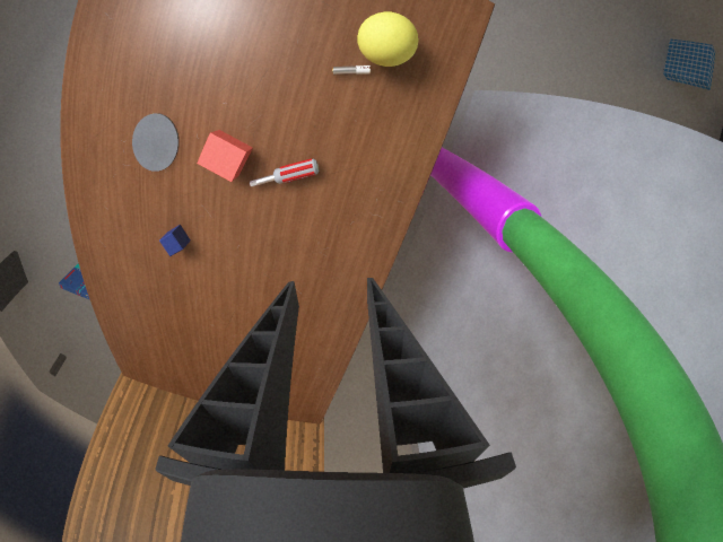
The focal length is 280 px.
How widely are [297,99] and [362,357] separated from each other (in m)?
1.566

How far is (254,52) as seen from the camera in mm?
257

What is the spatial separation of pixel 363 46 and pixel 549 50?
1.171 metres

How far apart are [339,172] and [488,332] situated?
0.516 metres

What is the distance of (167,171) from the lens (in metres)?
0.327

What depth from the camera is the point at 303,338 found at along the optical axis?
52.8 centimetres

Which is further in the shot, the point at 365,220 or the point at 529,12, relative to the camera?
the point at 529,12

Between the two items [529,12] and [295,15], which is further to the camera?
[529,12]

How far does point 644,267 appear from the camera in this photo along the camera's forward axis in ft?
0.901

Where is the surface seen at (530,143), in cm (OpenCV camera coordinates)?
(42.3, -31.9, 57.6)

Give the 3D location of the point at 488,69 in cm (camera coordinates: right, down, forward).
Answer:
(49.1, -77.9, 82.7)

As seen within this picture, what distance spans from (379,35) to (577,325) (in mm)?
355

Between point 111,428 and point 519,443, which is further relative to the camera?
point 111,428

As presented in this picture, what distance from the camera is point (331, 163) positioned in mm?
350

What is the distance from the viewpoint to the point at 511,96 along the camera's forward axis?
65.9 cm

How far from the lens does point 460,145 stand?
95.2cm

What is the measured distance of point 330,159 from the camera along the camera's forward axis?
0.347 m
